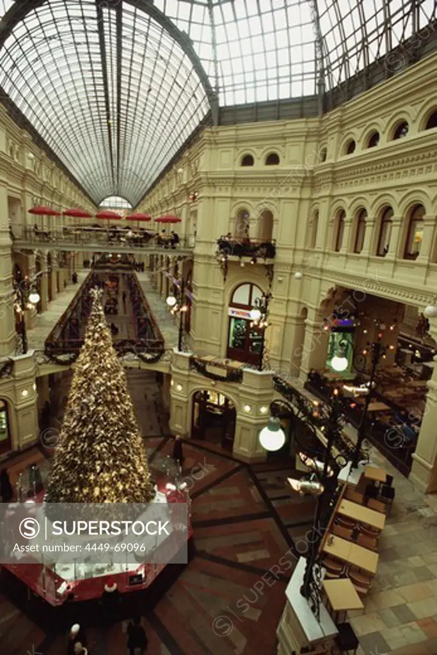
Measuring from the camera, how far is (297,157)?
709 inches

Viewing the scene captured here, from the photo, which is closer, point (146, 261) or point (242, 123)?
point (242, 123)

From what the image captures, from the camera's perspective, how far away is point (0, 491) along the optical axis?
14.5m

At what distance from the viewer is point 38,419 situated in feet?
68.0

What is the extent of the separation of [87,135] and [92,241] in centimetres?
3247

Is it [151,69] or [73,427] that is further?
[151,69]

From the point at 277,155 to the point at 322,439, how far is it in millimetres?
13540

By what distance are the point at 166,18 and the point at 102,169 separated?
55.6 m

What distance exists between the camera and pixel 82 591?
10531mm

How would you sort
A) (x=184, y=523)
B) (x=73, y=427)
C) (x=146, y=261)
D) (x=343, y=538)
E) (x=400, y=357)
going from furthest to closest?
(x=146, y=261) > (x=400, y=357) > (x=184, y=523) > (x=73, y=427) > (x=343, y=538)

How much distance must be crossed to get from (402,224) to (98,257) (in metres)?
64.8

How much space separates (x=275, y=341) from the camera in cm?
1975

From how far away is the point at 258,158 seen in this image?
62.7 feet

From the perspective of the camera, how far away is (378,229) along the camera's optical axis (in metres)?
14.1

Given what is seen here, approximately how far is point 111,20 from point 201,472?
26.8m

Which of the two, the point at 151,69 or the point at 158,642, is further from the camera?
the point at 151,69

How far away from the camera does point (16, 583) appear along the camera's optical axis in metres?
11.0

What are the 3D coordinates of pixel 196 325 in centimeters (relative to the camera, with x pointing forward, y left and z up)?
(2192, 125, 9)

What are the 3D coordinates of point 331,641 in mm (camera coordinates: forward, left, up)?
(6746, -1994, -5558)

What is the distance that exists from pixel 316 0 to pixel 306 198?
796 centimetres

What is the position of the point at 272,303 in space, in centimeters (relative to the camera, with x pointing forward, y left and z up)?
(1948, -275, 123)

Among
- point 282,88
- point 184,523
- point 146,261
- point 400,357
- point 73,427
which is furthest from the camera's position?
point 146,261

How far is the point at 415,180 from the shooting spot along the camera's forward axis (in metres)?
12.0
